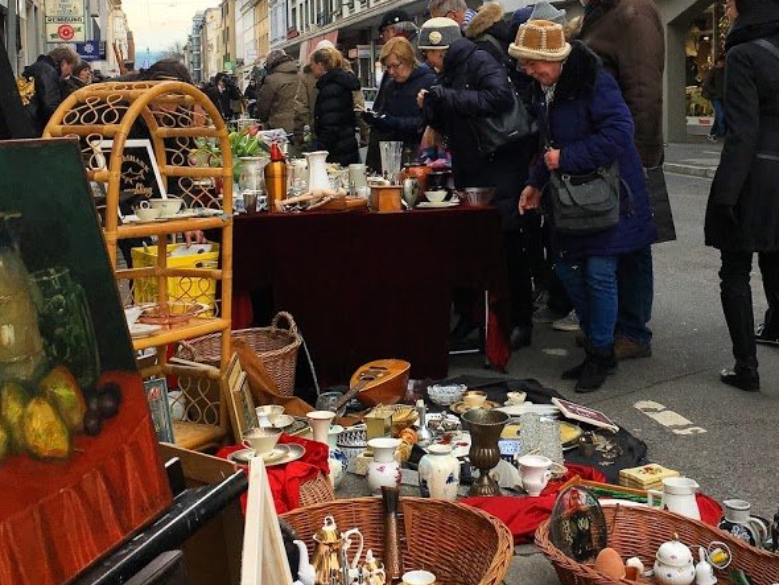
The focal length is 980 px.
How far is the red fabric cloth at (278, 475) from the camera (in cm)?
340.0
